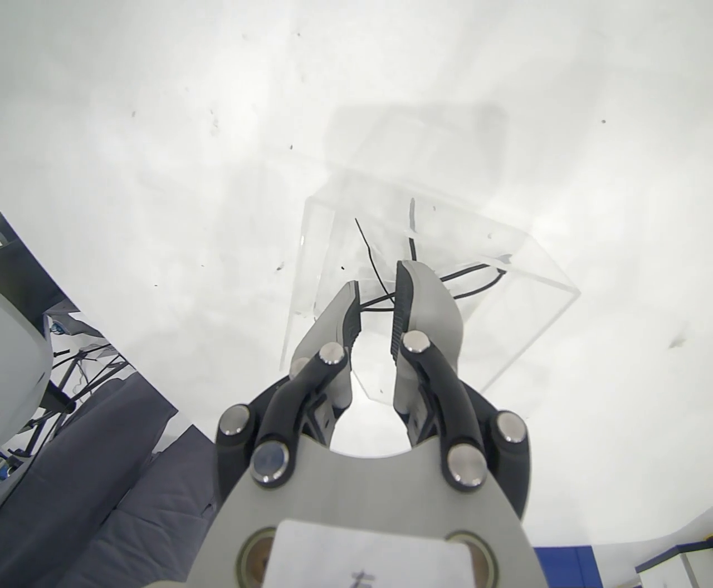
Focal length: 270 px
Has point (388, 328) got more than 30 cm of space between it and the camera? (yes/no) no
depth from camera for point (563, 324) around 14.0 cm
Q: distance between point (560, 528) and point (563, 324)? around 36.3 cm
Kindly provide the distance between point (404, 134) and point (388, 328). around 10.1 cm
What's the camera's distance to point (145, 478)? around 56.5 cm
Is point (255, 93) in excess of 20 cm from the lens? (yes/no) no
